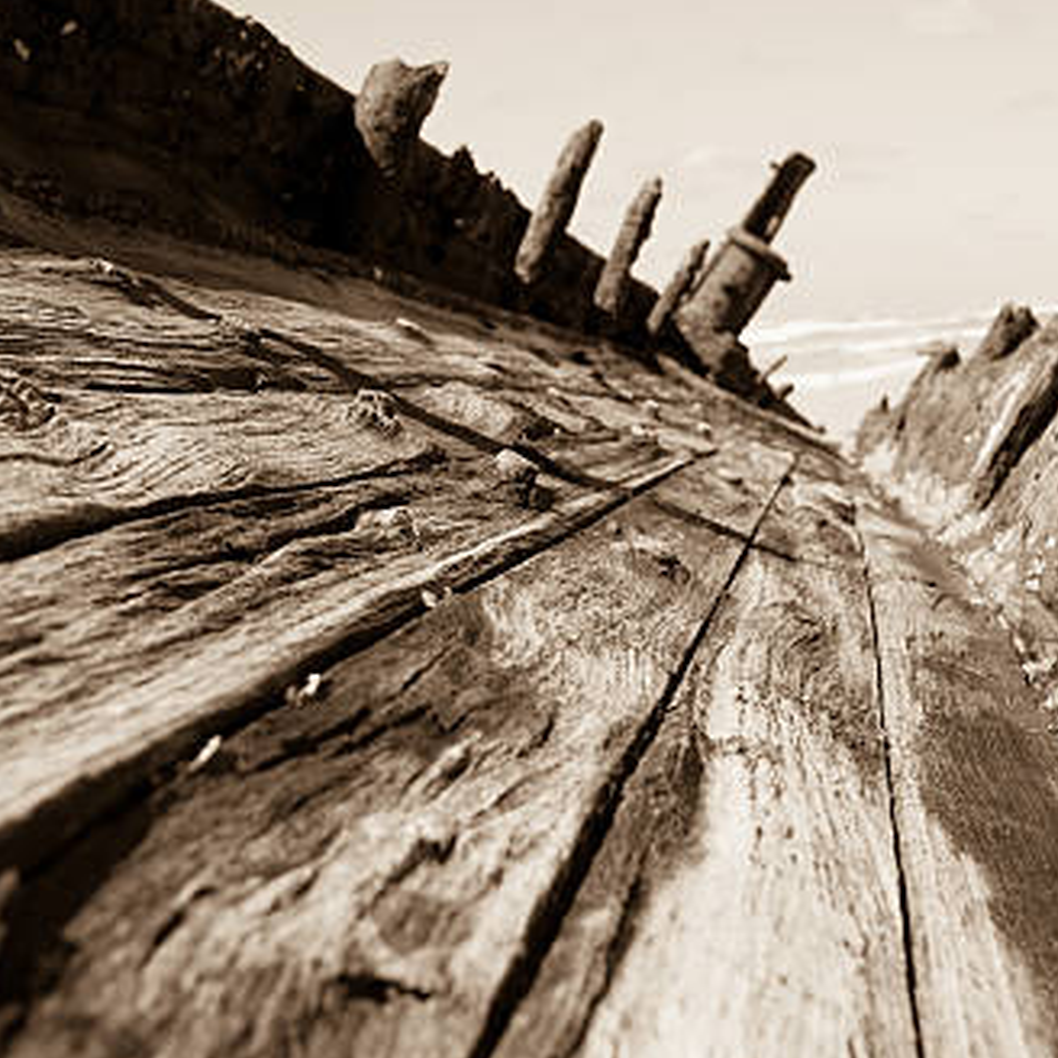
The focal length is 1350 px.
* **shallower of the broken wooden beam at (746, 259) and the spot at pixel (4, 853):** the spot at pixel (4, 853)
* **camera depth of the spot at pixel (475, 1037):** 73.9 cm
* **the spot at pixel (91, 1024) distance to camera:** 70.8 cm
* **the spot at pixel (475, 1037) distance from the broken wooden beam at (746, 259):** 347.3 cm
